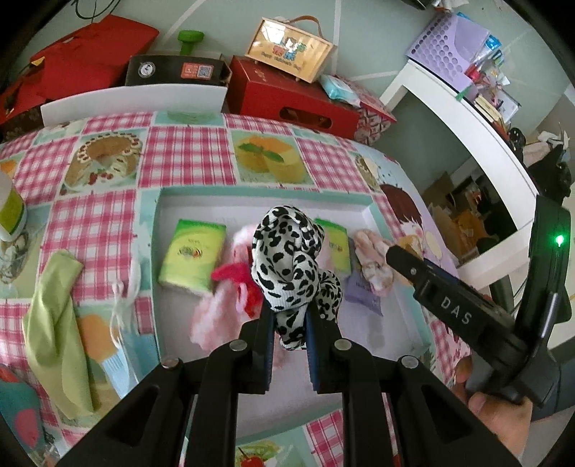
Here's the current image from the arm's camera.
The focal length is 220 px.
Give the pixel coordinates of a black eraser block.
Not in the image
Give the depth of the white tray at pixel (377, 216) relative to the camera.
12.2 inches
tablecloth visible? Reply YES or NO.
YES
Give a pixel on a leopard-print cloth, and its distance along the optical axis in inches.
(288, 262), 4.2 inches
